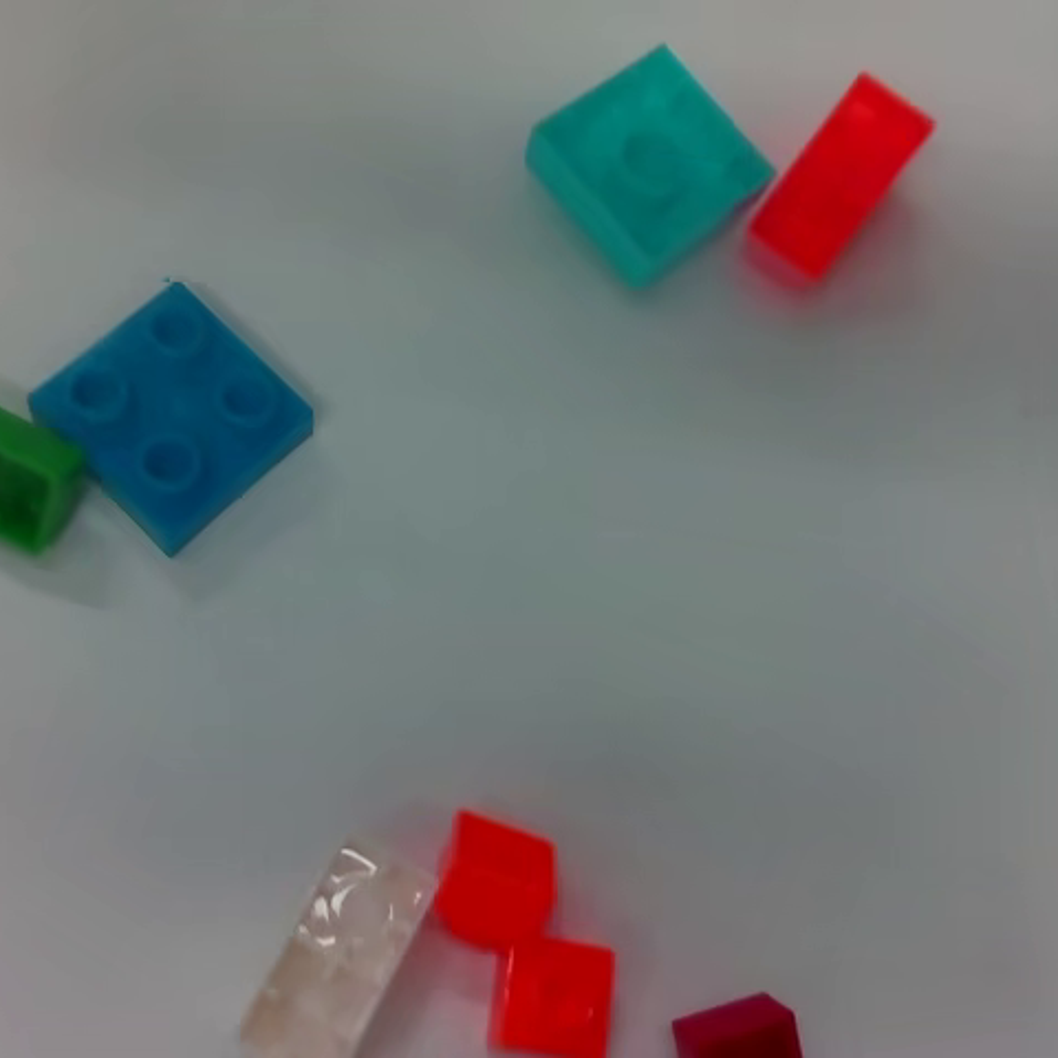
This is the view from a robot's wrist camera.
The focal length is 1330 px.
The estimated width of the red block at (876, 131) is 1.6 cm.
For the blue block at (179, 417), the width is 3.2 cm.
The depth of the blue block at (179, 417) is 20.6 cm.
